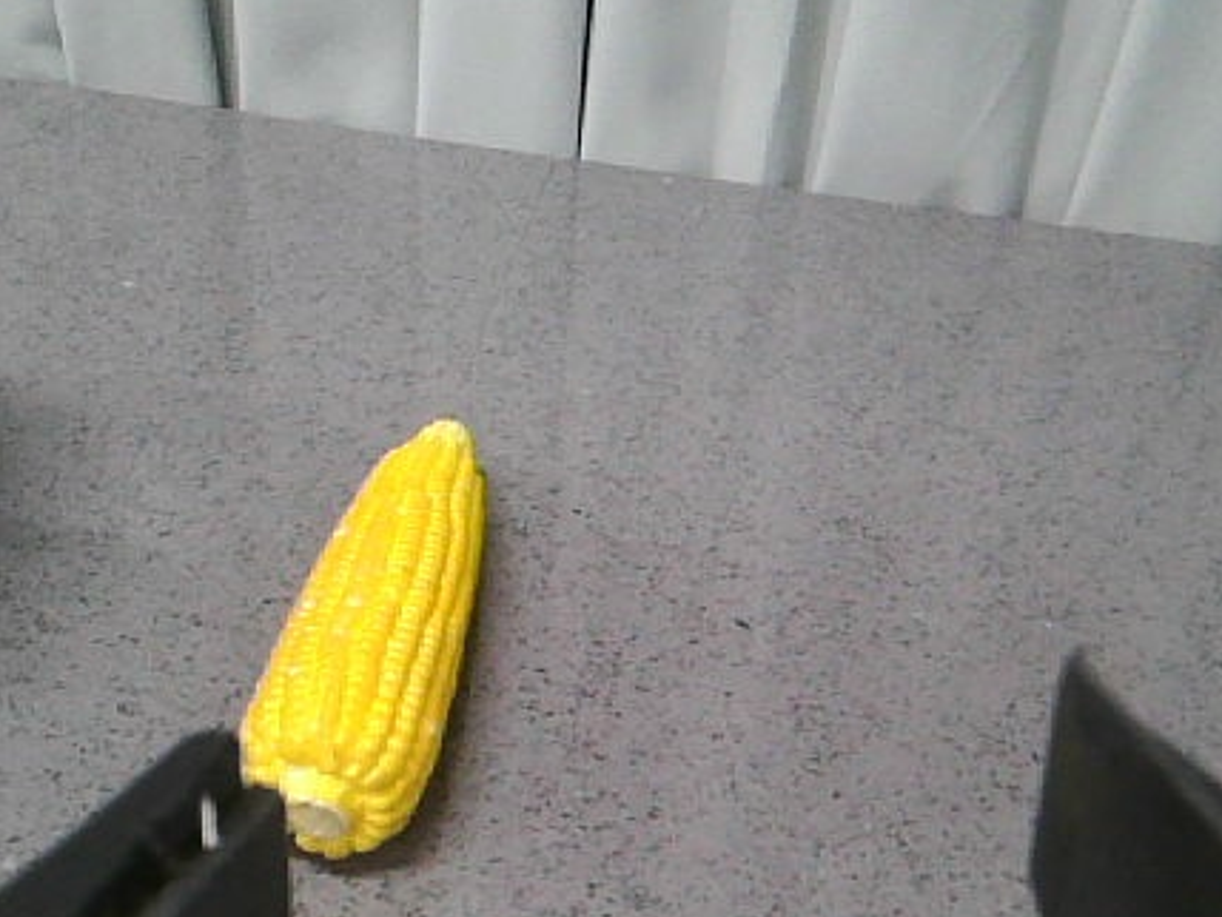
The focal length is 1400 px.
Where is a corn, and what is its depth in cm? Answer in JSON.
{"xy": [374, 636], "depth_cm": 38.3}
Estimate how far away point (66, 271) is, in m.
0.62
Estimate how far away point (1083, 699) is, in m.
0.11
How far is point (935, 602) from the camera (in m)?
0.49
